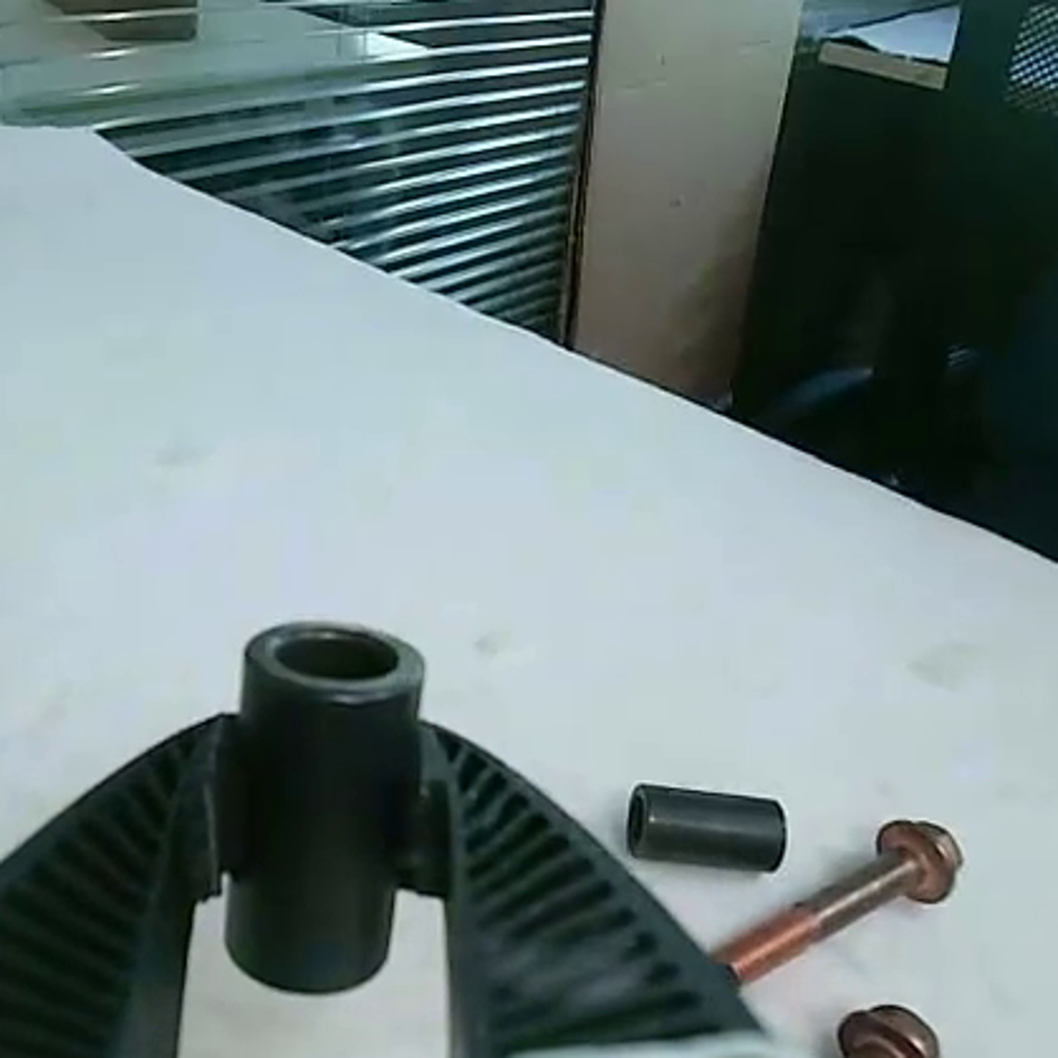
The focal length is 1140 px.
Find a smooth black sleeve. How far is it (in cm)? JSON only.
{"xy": [316, 816], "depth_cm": 11.0}
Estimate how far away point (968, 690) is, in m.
0.355
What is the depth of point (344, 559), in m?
0.384
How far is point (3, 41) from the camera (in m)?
0.767
